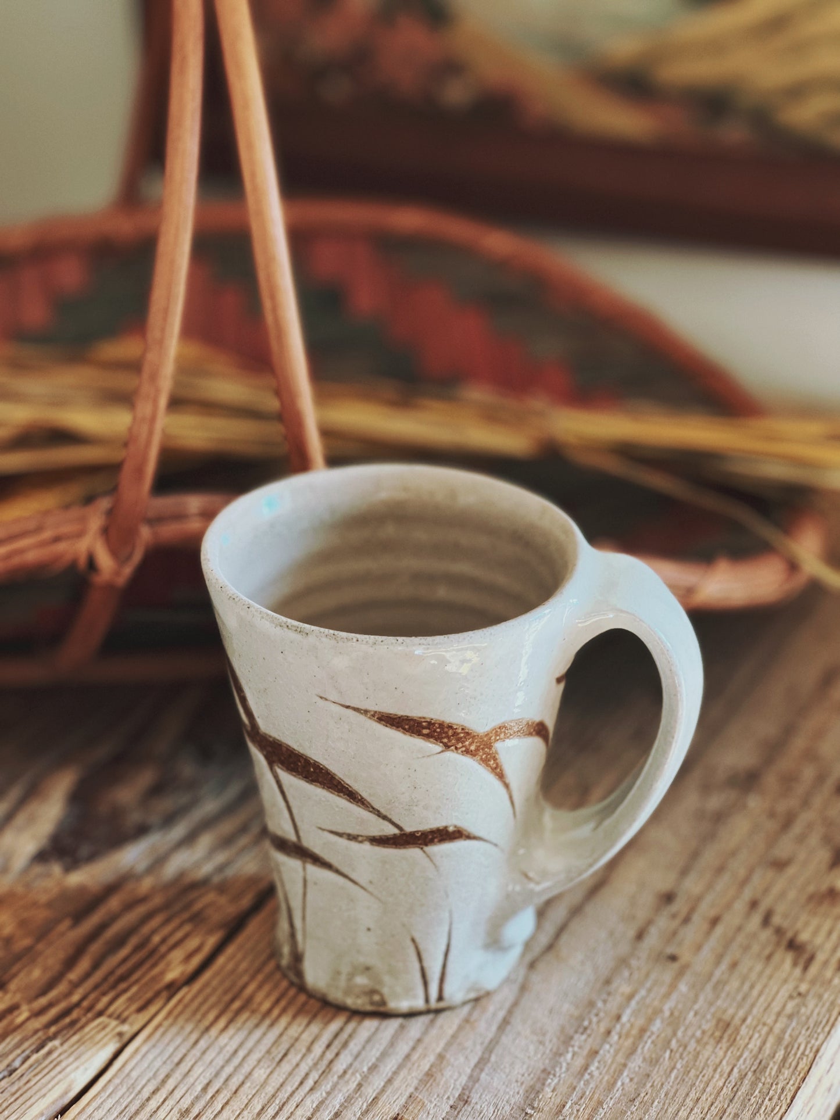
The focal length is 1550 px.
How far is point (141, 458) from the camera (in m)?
0.395
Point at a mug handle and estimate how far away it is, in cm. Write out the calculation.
Position in the image: (646, 787)
Edges: (546, 898), (660, 579)
Size in pixels = √((660 − 546)² + (898 − 579)²) = 339 px
True size ≈ 7.9 cm
Depth = focal length × true size ÷ size in pixels = 1550 × 7.9 ÷ 339 = 36.1 cm
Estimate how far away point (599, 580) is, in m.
0.356
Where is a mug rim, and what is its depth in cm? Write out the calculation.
Position in the image: (382, 641)
Edges: (200, 550), (577, 560)
Size in pixels = √((577 − 200)² + (560 − 550)²) = 377 px
True size ≈ 8.7 cm
Depth = focal length × true size ÷ size in pixels = 1550 × 8.7 ÷ 377 = 35.8 cm
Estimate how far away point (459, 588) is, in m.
0.410
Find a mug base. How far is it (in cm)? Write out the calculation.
Position in the image: (378, 998)
Edges: (286, 978), (499, 987)
Size in pixels = √((499 − 286)² + (987 − 978)²) = 213 px
True size ≈ 5.3 cm
Depth = focal length × true size ÷ size in pixels = 1550 × 5.3 ÷ 213 = 38.6 cm
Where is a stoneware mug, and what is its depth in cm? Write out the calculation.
Position in the image: (426, 716)
Edges: (412, 465), (435, 1007)
Size in pixels = √((435 − 412)² + (1007 − 465)²) = 542 px
True size ≈ 12.9 cm
Depth = focal length × true size ÷ size in pixels = 1550 × 12.9 ÷ 542 = 36.9 cm
